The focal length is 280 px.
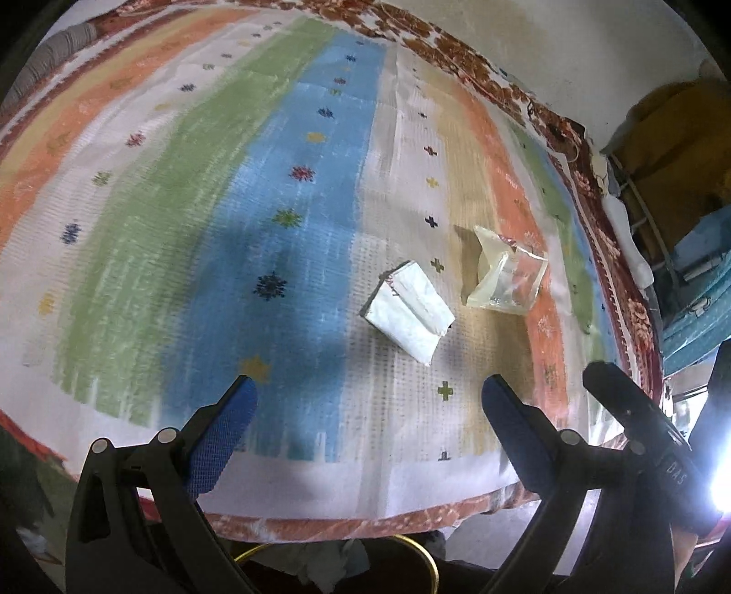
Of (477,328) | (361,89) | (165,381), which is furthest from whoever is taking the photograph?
(361,89)

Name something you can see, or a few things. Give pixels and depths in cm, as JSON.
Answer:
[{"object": "white folded wrapper", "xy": [408, 315], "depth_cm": 21.5}]

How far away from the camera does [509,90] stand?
2.200ft

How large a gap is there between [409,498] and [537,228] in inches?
17.29

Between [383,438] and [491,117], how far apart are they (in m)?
0.745

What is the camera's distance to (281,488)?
141 millimetres

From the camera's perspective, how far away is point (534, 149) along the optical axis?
61.7 cm

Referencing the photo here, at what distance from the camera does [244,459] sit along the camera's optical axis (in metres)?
0.139

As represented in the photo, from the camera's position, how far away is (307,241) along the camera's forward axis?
21.1 cm

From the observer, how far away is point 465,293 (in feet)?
0.871

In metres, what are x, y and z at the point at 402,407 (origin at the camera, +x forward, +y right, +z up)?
(0.191, 0.023, -0.076)

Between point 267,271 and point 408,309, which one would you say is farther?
point 408,309

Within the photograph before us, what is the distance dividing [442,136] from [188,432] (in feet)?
1.480

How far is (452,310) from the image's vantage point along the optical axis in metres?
0.249

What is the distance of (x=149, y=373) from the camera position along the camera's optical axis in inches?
5.09

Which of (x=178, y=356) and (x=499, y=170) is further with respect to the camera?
(x=499, y=170)

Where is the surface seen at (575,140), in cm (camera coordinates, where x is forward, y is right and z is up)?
(76.6, 83.2, 65.3)

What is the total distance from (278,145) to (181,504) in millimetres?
283
